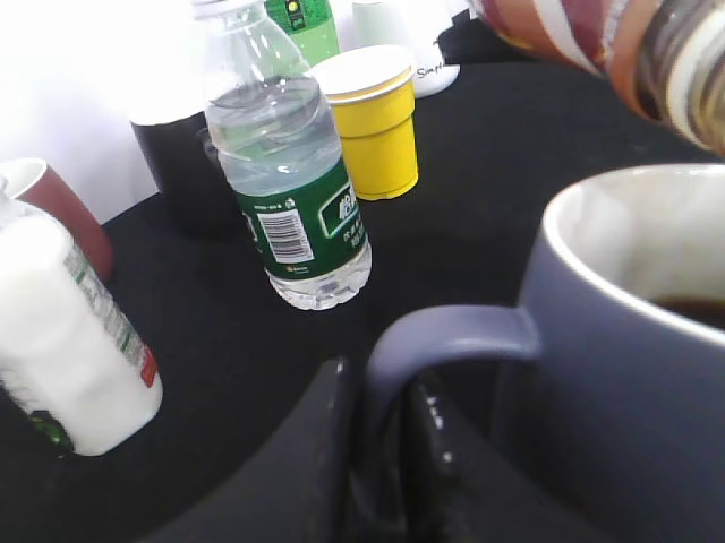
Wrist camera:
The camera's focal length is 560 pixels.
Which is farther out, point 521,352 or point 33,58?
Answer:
Point 33,58, by depth.
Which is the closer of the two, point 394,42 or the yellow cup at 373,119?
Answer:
I'd say the yellow cup at 373,119.
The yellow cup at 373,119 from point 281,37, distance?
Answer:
Around 10.4 centimetres, point to point.
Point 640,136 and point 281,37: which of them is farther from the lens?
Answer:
The farther one is point 640,136.
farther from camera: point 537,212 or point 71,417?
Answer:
That's point 537,212.
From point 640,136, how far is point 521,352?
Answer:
Straight line: 33.0 centimetres.
